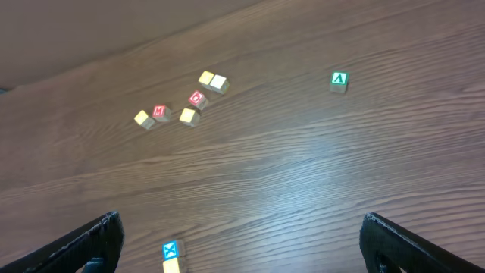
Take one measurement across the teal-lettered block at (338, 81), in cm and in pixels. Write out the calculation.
True size ≈ 4.1 cm
Opposite edges: (337, 92), (341, 71)
Size in pixels = √((341 - 337)² + (92 - 71)²) = 21 px
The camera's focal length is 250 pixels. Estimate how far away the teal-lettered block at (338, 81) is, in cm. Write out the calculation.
Distance = focal length × true size / size in pixels = 250 × 4.1 / 21 = 48.8 cm
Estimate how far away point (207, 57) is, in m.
0.640
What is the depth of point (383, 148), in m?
0.438
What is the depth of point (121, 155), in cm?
61.2
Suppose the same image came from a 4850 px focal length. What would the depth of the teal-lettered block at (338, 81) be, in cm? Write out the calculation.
Distance = focal length × true size / size in pixels = 4850 × 4.1 / 21 = 946.9 cm
